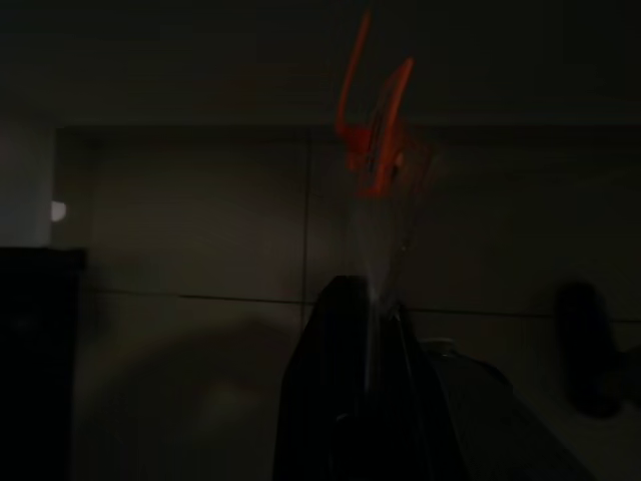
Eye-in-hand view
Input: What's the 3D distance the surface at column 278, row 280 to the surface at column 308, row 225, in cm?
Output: 10.4
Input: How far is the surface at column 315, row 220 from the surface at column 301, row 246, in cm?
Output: 4.8
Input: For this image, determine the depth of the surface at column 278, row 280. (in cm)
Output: 67.4
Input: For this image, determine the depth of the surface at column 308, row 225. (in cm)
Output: 66.5
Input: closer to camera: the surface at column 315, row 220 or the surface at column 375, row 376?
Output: surface at column 375, row 376
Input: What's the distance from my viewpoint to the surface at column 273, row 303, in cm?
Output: 67.4
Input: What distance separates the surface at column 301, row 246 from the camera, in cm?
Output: 66.6
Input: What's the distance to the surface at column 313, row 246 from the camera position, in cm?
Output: 66.2
